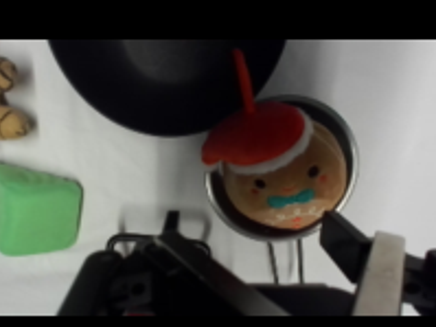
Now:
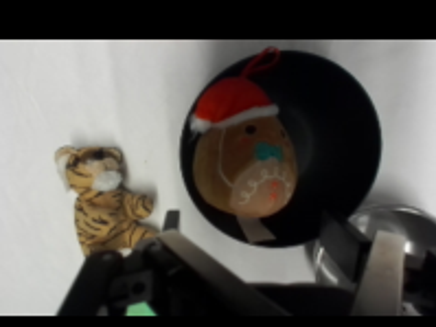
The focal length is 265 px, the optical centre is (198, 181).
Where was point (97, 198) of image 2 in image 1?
out of view
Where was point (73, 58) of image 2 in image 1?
out of view
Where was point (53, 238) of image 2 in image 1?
out of view
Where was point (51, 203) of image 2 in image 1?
out of view
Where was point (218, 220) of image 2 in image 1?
[90, 92]
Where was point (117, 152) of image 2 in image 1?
out of view
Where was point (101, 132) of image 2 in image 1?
out of view
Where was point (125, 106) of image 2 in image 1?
out of view
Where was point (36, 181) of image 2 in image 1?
out of view
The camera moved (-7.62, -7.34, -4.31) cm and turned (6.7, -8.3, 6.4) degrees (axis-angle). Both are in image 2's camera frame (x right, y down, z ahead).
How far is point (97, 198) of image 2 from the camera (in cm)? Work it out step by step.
In image 1: out of view, so can't triangulate
Depth by eye ~ 28.5 cm
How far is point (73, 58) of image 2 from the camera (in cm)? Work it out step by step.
In image 1: out of view, so can't triangulate
Depth by eye ~ 29.7 cm
